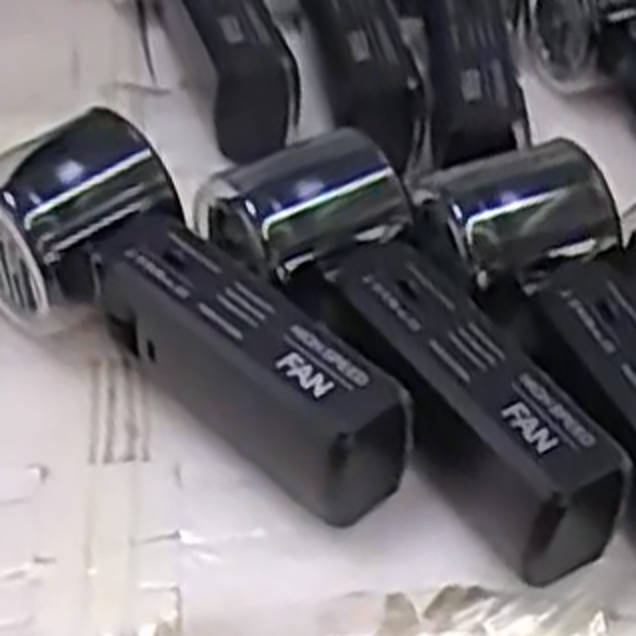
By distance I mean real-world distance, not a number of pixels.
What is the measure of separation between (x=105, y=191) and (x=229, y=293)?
0.207 feet

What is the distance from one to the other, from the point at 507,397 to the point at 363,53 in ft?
0.603

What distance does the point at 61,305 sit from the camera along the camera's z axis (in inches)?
16.76

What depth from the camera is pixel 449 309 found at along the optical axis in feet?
1.244

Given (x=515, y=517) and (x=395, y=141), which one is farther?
(x=395, y=141)

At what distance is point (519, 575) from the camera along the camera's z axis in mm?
359

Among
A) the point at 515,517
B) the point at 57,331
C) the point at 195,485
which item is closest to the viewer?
the point at 515,517

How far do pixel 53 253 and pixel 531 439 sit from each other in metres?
0.165

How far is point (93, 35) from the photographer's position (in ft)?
1.924

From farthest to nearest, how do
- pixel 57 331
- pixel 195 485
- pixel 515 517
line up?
pixel 57 331, pixel 195 485, pixel 515 517

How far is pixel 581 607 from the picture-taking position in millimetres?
362

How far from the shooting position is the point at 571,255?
41.4 centimetres

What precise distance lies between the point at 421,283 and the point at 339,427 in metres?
0.054

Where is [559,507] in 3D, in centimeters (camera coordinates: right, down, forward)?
(6.2, 4.8, 33.8)

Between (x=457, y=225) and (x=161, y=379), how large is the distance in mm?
102

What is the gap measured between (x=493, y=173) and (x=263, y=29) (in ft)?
0.393

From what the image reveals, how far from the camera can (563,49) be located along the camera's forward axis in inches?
21.82

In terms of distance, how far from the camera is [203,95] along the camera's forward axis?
0.513m

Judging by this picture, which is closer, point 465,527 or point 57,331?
point 465,527

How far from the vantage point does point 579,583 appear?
36.4cm

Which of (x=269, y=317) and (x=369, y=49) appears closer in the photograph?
(x=269, y=317)

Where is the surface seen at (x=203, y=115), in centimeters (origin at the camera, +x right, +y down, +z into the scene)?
(-4.3, -7.6, 51.4)

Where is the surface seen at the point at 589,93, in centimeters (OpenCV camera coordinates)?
(10.9, -9.0, 54.8)
